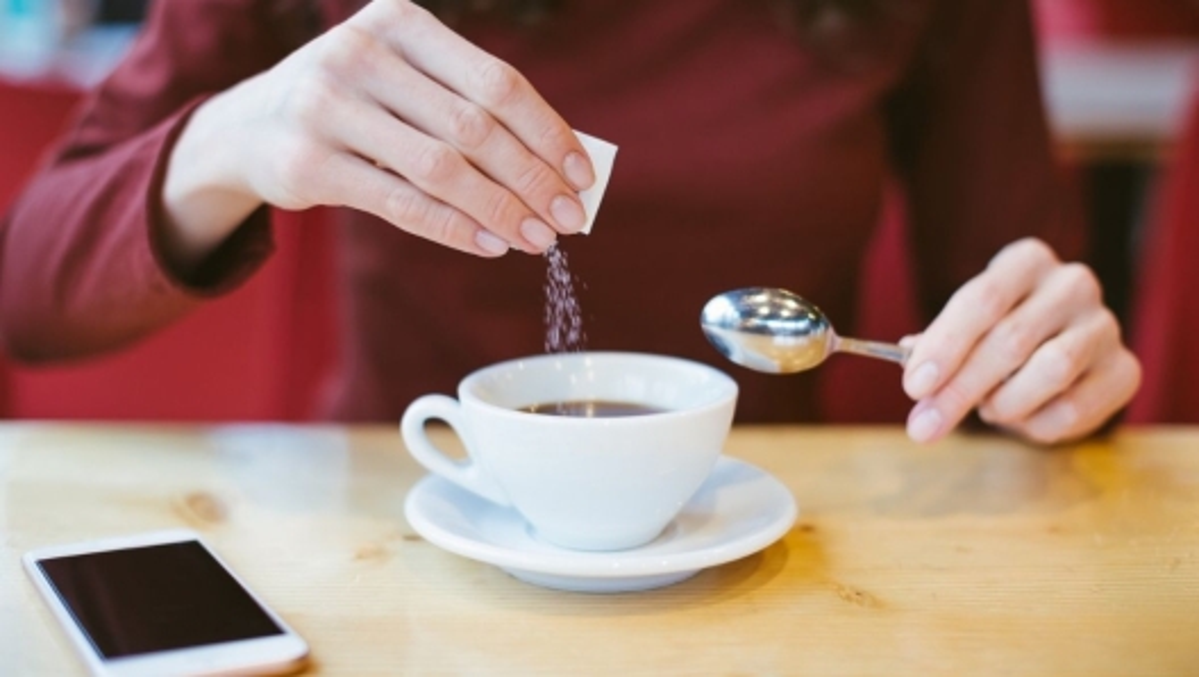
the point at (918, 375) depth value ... 80 centimetres
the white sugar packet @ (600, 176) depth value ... 74 centimetres
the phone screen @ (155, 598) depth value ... 68 centimetres
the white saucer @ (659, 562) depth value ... 69 centimetres
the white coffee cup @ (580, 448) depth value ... 70 centimetres
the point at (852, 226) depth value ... 105 centimetres
